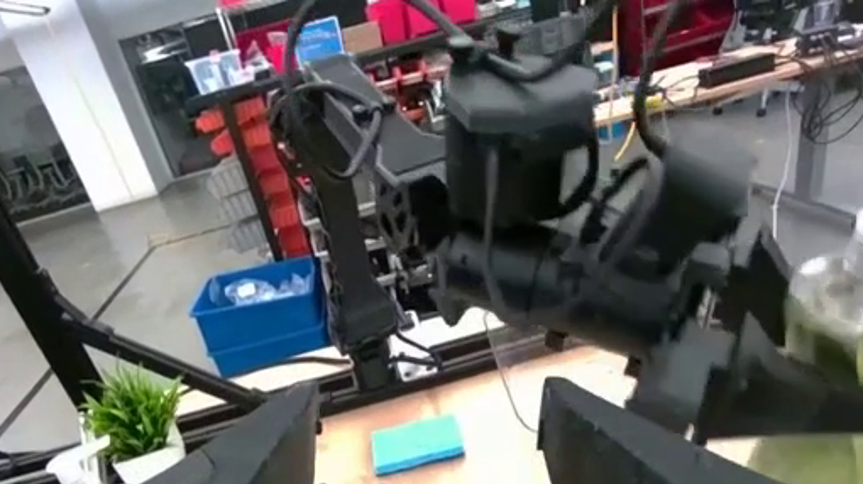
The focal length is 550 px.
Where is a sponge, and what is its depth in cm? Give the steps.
Position in the image: (412, 445)
Edges: (372, 455), (460, 434)
Size in the image = √((460 - 372)² + (455 - 434)²) = 90 px
Actual size ≈ 10.4 cm
Depth = focal length · actual size / size in the image = 550 · 10.4 / 90 = 63.6 cm
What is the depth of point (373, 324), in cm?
68.6
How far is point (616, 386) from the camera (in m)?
0.648
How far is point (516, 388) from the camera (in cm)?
69.4
